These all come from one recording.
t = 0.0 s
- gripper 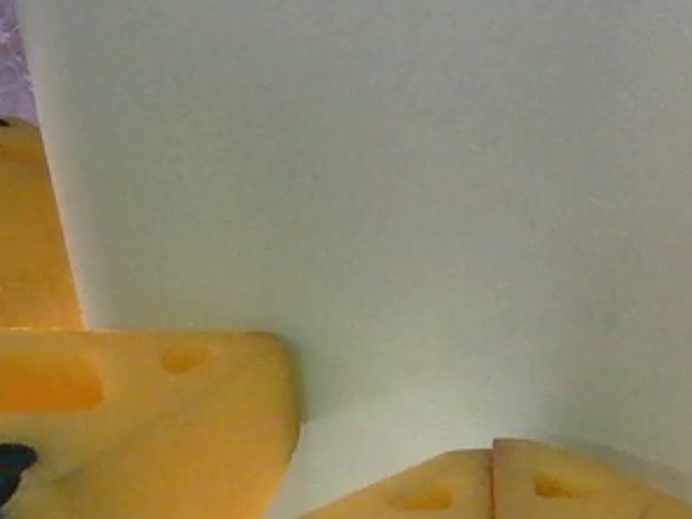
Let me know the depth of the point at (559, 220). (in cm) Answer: 8.6
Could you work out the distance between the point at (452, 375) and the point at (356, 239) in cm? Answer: 1.8
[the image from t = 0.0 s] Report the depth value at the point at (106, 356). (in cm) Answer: 9.7
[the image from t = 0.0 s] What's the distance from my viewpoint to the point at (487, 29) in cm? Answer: 8.4
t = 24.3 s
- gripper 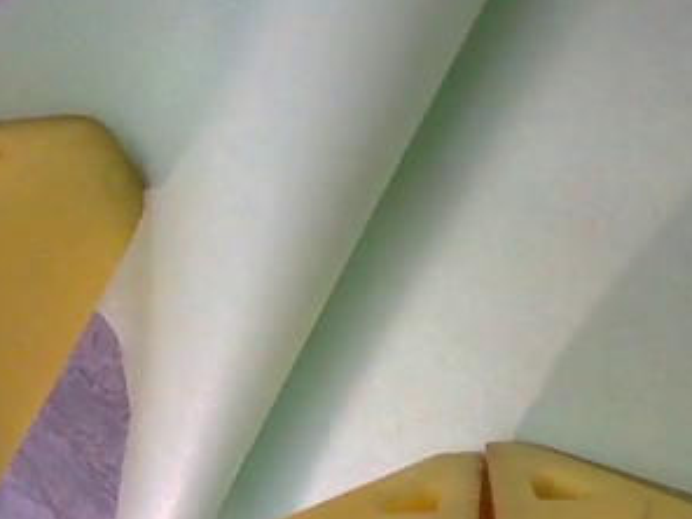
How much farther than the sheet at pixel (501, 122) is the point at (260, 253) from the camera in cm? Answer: 2.5
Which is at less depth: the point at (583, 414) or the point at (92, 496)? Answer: point at (583, 414)
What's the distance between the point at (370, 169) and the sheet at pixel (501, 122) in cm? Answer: 1.6
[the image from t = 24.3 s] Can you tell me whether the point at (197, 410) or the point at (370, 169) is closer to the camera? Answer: point at (370, 169)
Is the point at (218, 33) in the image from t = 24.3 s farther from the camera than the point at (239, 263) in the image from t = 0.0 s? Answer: No
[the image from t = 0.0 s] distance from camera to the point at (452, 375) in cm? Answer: 10.2
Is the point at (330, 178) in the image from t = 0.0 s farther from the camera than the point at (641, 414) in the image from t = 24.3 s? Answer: Yes
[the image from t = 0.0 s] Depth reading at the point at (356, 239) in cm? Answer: 10.3
